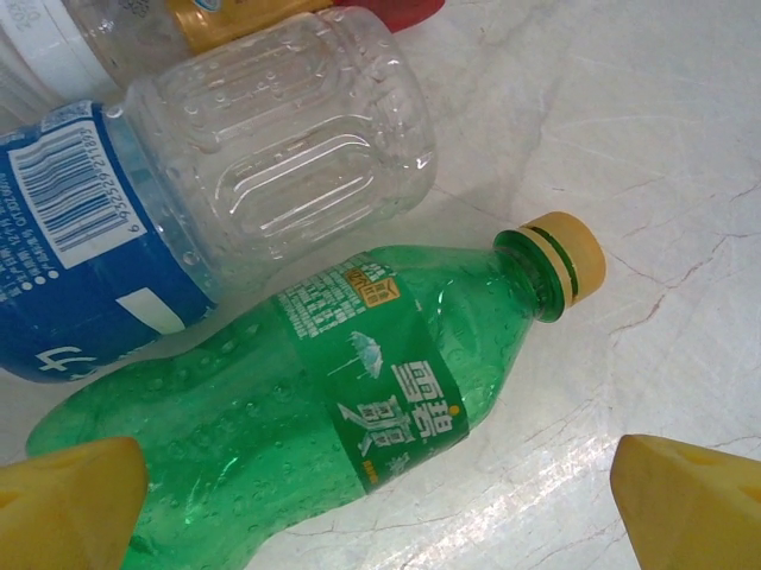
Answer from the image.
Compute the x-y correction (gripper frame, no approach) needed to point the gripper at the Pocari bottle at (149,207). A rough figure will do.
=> 5 centimetres left; 4 centimetres up
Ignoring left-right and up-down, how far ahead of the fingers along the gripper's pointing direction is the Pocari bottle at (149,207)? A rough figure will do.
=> 3 centimetres
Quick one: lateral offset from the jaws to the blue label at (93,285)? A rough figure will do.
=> 6 centimetres left
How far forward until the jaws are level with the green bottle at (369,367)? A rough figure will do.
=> 2 centimetres
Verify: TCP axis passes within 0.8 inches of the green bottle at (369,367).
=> yes
